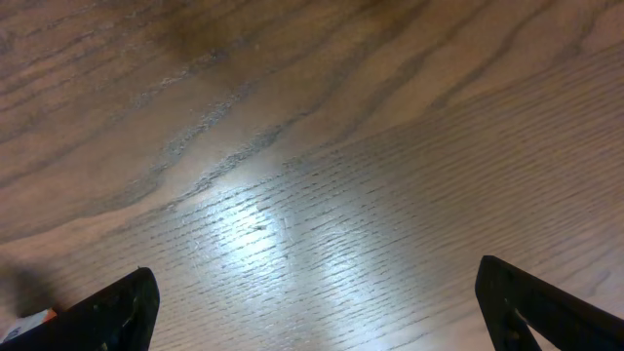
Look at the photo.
Nearer to camera: pixel column 263, row 18, or pixel column 443, row 116?
pixel column 263, row 18
I'd like to know which is nearer the camera: pixel column 100, row 30 or pixel column 577, row 276.
pixel column 100, row 30
i need the depth for pixel column 32, row 202
Answer in m. Leave out the unit.
0.163
how far away is pixel column 436, row 183 from the camera in this shot
Answer in m. Leave out the unit.
0.178
Estimate the distance from the camera to pixel column 32, row 225. Answer in m. Leave out the unit.
0.169
